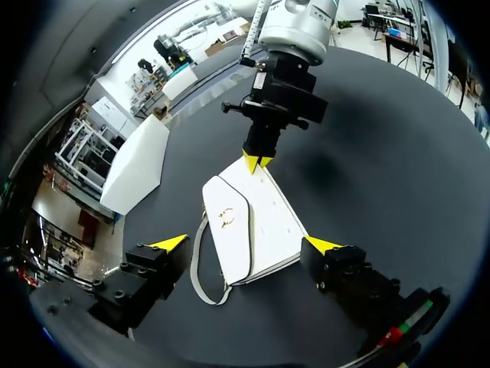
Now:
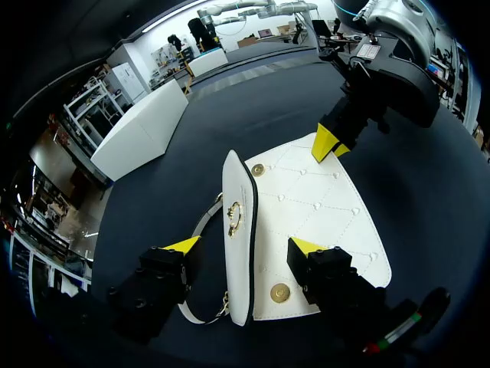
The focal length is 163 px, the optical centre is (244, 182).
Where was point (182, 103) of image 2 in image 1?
[164, 133]
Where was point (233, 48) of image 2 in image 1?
[203, 58]
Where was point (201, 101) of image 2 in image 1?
[180, 128]
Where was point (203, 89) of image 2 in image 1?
[179, 114]
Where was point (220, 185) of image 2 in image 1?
[203, 205]
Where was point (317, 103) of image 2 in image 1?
hidden
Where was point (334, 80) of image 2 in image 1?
hidden
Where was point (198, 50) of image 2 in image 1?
[170, 67]
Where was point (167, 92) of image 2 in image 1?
[149, 128]
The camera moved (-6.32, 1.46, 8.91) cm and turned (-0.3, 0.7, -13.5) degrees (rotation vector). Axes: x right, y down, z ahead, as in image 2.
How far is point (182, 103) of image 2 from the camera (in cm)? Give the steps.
Same point in image 1: (164, 133)
Lens distortion: too large to triangulate
Estimated depth ≈ 61.7 cm
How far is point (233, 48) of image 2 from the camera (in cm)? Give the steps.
Same point in image 1: (203, 58)
Lens distortion: too large to triangulate
Estimated depth ≈ 342.0 cm
